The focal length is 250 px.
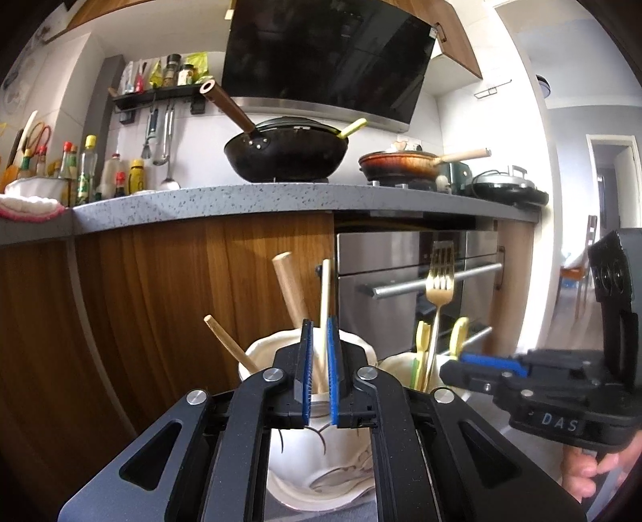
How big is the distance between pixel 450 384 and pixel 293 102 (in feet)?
3.347

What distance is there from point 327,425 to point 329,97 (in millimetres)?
1074

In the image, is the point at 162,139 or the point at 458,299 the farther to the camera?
the point at 162,139

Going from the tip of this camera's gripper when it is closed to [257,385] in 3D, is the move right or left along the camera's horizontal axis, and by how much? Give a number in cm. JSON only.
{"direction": "left", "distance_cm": 2.1}

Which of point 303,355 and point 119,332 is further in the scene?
point 119,332

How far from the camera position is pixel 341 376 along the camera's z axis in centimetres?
7.7

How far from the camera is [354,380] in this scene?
0.252 feet

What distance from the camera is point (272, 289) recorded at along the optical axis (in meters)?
0.398

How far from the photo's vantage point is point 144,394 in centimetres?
32.7

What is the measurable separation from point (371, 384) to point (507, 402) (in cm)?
8.5

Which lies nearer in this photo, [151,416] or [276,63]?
[151,416]

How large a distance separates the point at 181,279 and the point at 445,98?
63.34 inches

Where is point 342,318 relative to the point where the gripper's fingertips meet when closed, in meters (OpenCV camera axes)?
(0.039, 0.064, 0.326)

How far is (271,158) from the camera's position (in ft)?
1.769

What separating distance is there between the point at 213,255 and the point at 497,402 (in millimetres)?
378

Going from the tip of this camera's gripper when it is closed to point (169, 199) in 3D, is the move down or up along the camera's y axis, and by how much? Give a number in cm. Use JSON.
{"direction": "up", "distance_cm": 12.6}

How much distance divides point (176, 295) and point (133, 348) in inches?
5.32

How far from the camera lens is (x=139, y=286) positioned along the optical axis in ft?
1.016

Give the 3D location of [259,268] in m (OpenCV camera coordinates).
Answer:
(-0.098, 0.004, 0.385)

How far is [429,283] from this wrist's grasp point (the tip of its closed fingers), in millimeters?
136

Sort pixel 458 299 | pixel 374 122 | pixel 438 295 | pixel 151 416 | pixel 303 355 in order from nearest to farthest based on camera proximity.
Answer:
pixel 303 355
pixel 438 295
pixel 151 416
pixel 458 299
pixel 374 122

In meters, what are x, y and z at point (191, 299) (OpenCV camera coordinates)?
(-0.203, 0.053, 0.348)

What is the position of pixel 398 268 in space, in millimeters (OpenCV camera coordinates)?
(160, 5, 496)

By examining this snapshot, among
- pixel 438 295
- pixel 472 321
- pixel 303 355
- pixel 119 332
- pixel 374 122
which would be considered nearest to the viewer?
pixel 303 355

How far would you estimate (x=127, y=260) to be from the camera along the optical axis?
0.296m

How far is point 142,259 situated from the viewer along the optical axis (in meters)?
0.306

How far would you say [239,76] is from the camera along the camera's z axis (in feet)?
2.201
